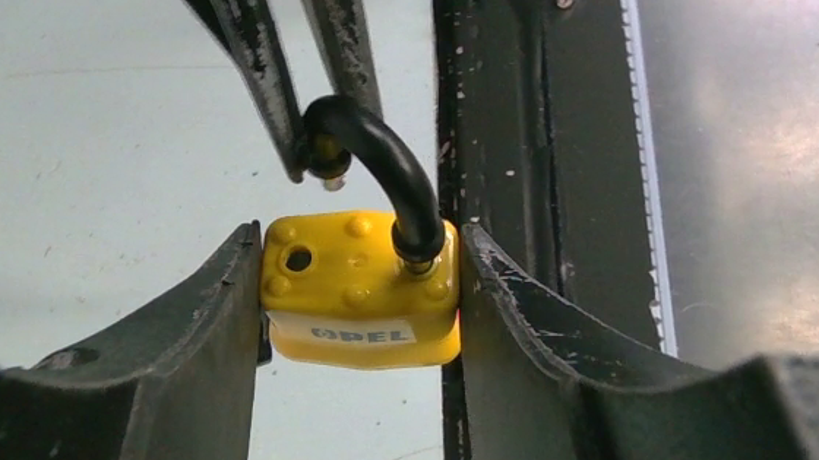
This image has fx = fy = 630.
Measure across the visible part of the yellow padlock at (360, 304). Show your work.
Real size ≈ 3.7 cm
Endpoints: (360, 212), (360, 368)
Apparent size = 368 − 212 = 156 px
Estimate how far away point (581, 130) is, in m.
0.41
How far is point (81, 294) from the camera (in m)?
0.38
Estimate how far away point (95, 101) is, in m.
0.41
